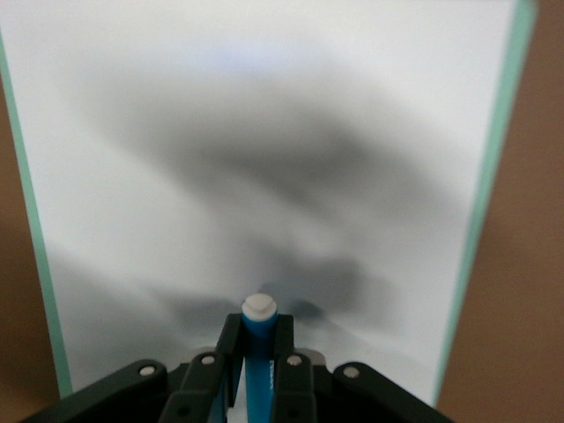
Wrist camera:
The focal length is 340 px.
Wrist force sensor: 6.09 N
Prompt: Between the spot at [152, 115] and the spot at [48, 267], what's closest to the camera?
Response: The spot at [152, 115]

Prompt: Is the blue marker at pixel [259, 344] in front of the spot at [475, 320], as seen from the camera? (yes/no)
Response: Yes

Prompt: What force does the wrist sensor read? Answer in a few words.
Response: 6.09 N

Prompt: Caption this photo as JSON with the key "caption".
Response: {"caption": "A black gripper holds a blue marker over a white surface with green edges"}

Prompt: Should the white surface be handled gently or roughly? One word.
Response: Gently

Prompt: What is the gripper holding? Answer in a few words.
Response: A blue marker with a white end

